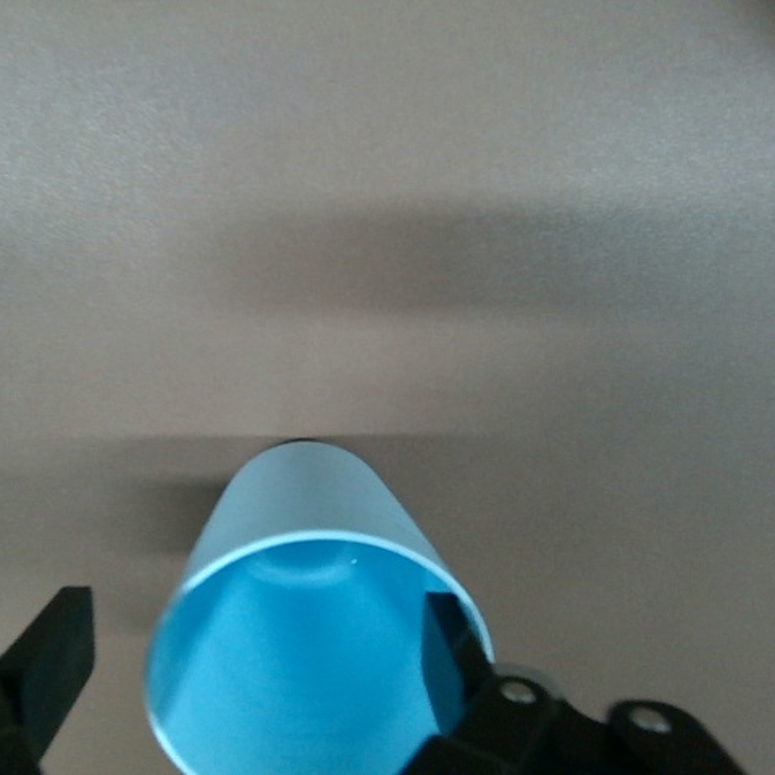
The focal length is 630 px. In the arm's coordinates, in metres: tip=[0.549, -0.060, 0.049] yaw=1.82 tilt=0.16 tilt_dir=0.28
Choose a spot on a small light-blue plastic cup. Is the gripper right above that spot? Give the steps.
Small light-blue plastic cup: at (286, 670)
Going straight down, the gripper lands at: (266, 533)
Offset right in the image ≈ 0.007 m
Offset up in the image ≈ -0.026 m
Image right, in the arm's axes = (cos(yaw), sin(yaw)) = (cos(1.82), sin(1.82)) = (-0.247, 0.969)
Image up, in the arm's axes = (-sin(yaw), cos(yaw)) = (-0.969, -0.247)
Move = offset right × image right + offset up × image up = 0.007 × (-0.247, 0.969) + (-0.026) × (-0.969, -0.247) = (0.023, 0.013) m
Goal = tip + move = (0.549, -0.060) + (0.023, 0.013) = (0.572, -0.047) m
Distance to move = √(0.023² + 0.013²) = 0.026 m
Lined up (within 0.02 m)? 0.026 ≥ 0.02, so no
